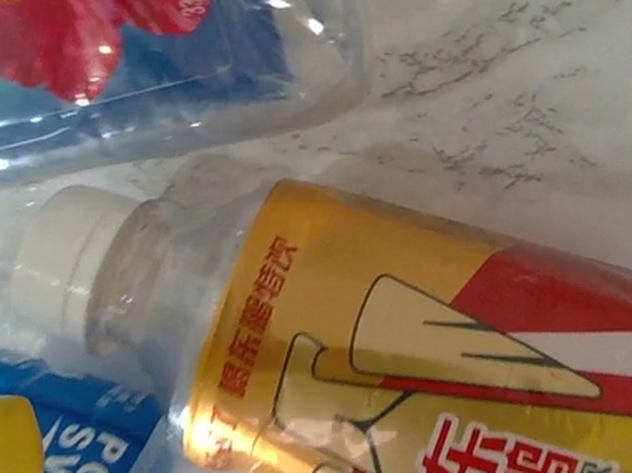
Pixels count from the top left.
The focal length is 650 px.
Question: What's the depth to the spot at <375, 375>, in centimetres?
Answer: 10.3 cm

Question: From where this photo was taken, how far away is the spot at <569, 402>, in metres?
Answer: 0.100 m

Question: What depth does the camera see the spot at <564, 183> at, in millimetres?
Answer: 146 mm

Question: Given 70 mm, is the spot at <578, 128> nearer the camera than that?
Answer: no

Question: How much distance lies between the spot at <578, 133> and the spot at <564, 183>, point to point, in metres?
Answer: 0.012 m

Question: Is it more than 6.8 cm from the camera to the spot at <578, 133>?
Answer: yes

